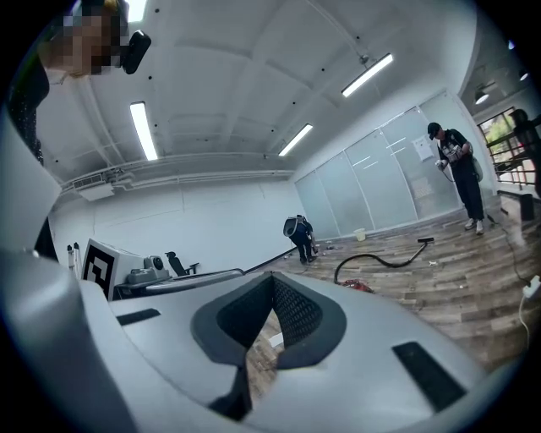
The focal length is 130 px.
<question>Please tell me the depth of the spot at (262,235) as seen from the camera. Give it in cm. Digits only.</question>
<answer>406</answer>
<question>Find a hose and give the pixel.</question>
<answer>(377,258)</answer>
